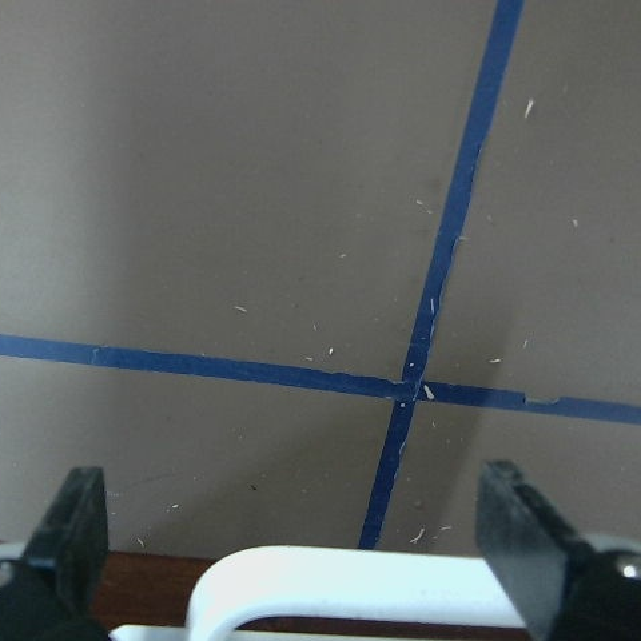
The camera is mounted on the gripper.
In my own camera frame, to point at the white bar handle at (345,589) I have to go down.
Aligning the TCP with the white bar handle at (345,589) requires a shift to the right.
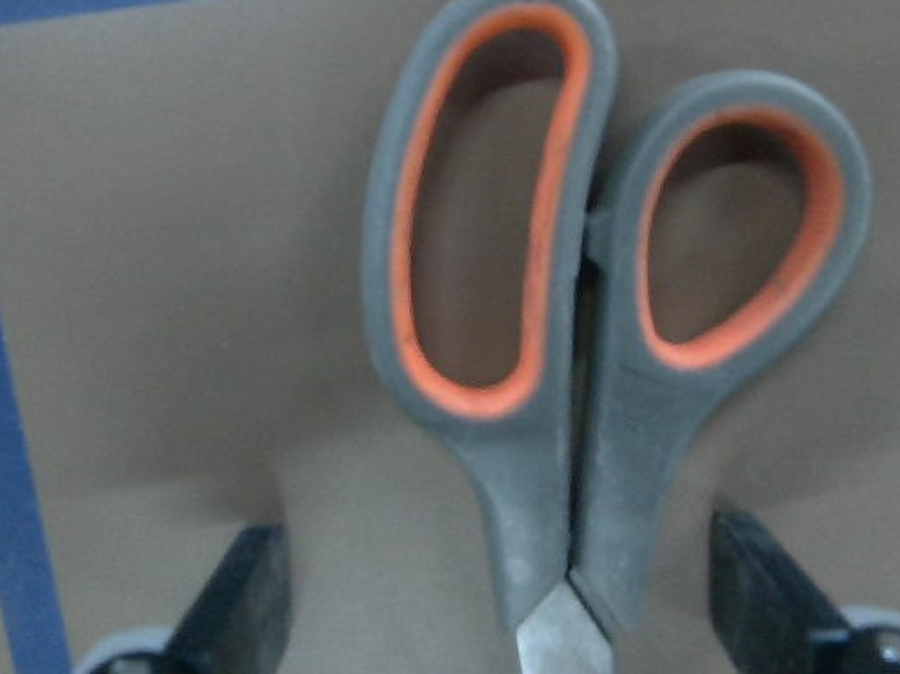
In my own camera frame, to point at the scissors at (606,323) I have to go up.
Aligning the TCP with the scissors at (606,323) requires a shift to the right.
